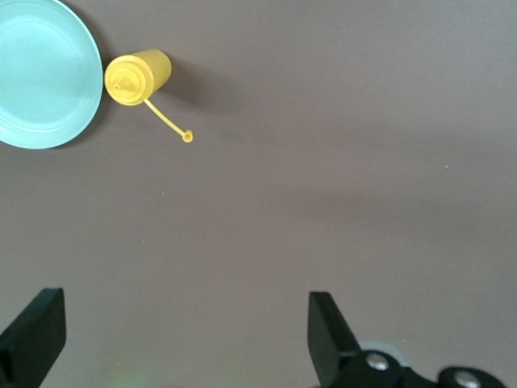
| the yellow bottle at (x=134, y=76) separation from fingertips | 26 cm |
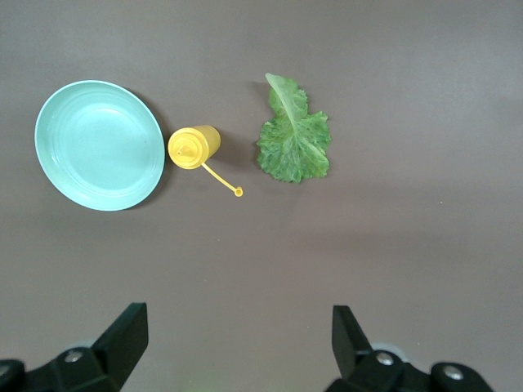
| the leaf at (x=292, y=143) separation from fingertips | 35 cm |
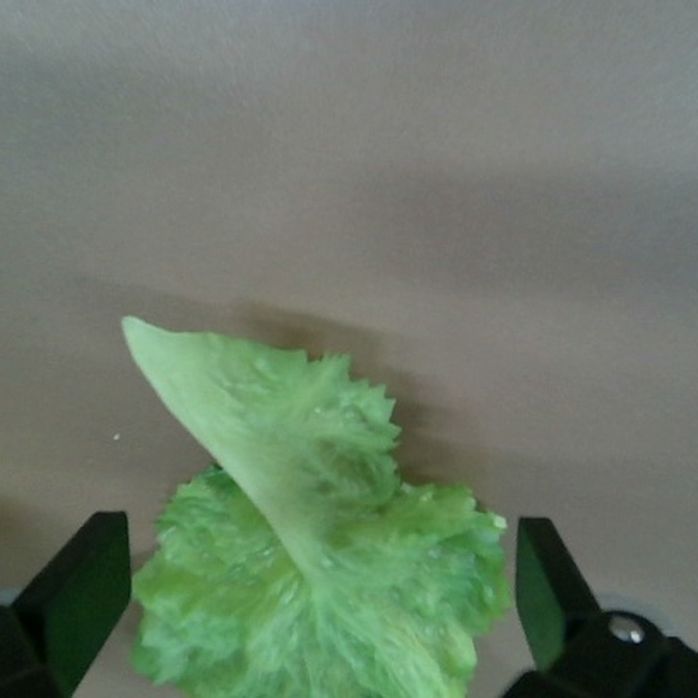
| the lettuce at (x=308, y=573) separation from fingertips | 2 cm |
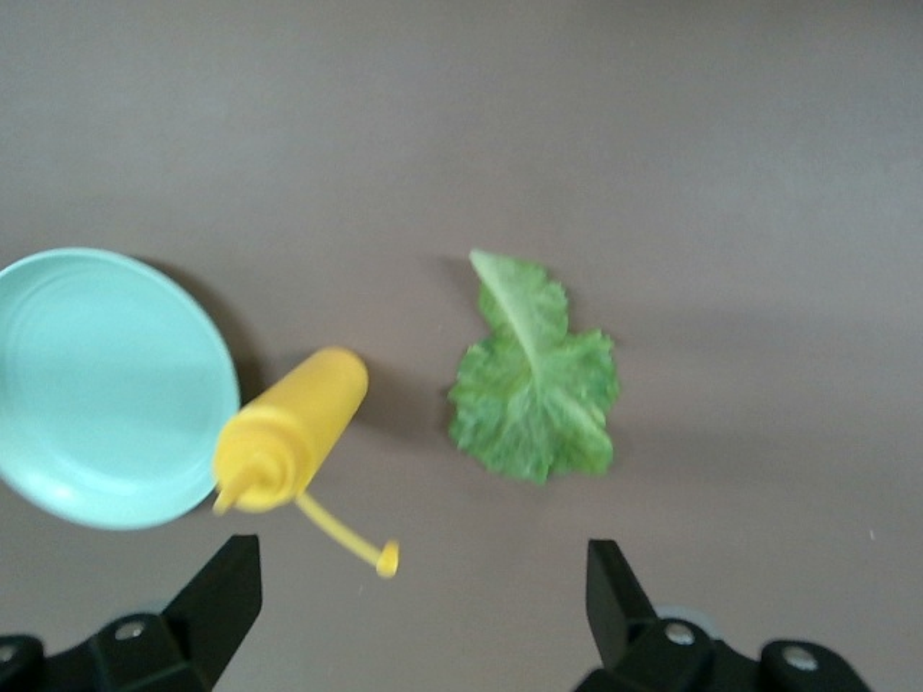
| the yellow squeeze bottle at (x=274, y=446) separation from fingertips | 11 cm |
